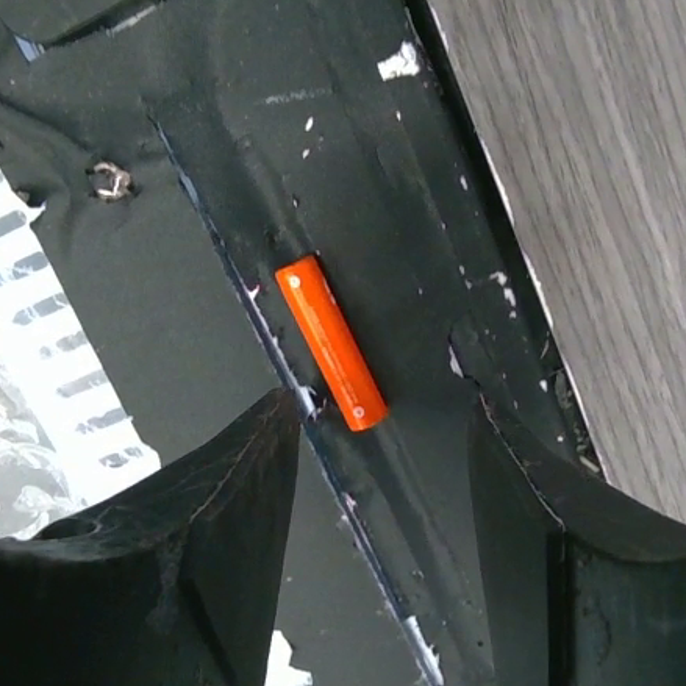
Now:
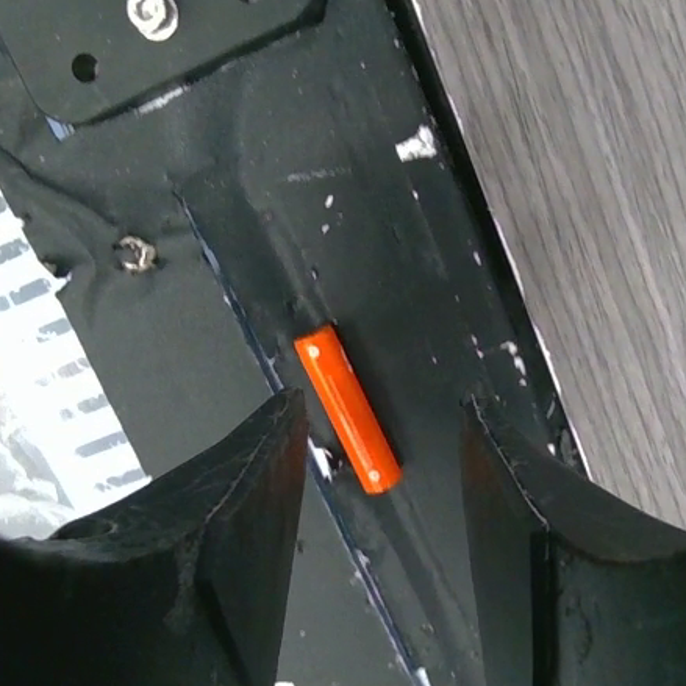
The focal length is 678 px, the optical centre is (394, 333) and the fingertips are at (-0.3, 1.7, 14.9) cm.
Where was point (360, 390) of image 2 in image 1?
[344, 323]
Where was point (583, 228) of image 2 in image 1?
[574, 150]
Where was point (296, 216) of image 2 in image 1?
[275, 141]
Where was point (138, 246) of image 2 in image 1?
[112, 172]
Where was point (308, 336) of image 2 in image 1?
[289, 266]
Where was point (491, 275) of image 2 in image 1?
[478, 201]
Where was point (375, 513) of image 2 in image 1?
[362, 454]
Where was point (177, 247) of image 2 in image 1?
[153, 173]
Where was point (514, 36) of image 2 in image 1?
out of view
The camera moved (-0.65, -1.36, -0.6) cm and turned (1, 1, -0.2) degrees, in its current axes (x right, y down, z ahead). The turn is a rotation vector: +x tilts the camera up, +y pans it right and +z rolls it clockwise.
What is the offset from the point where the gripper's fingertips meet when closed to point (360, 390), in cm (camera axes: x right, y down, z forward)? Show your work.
Match in image 1: (344, 323)
Lens distortion: small
With the camera's turn undone = (344, 323) rotated by (-1, -1, 0.2) degrees = (332, 335)
Parallax in y = 335 - 390 = -55 px
Pixels from centre = 335 - 333 = 2 px
Depth = (focal length * move down - pixels from centre * move ahead) / parallax = (678 * (-1.36) - 2 * (-0.6)) / (-55) = (-922.08 - (-1.2)) / (-55) = -920.88 / (-55) = 16.7 cm
Right of the camera = (x - centre x) * depth / focal length = (360 - 394) * 16.7 / 678 = -0.8 cm
Down from the camera = (y - centre y) * depth / focal length = (390 - 333) * 16.7 / 678 = 1.4 cm
From the fingertips = (right, down, depth) - fingertips = (-0.8, 1.4, 16.7) - (-0.3, 1.7, 14.9) = (-0.5, -0.3, 1.8) cm
Between the fingers? maybe
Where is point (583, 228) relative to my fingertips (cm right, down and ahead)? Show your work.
Match in image 1: (574, 150)
Lens distortion: small
With the camera's turn undone = (574, 150) rotated by (-1, -1, 0.2) degrees = (561, 164)
Parallax in y = 164 - 228 = -64 px
Pixels from centre = 164 - 333 = -169 px
Depth = (focal length * move down - pixels from centre * move ahead) / parallax = (678 * (-1.36) - (-169) * (-0.6)) / (-64) = (-922.08 - 101.4) / (-64) = -1023.48 / (-64) = 16.0 cm
Right of the camera = (x - centre x) * depth / focal length = (583 - 394) * 16.0 / 678 = 4.5 cm
Down from the camera = (y - centre y) * depth / focal length = (228 - 333) * 16.0 / 678 = -2.5 cm
From the fingertips = (right, down, depth) - fingertips = (4.5, -2.5, 16.0) - (-0.3, 1.7, 14.9) = (4.8, -4.2, 1.1) cm
Between the fingers? no
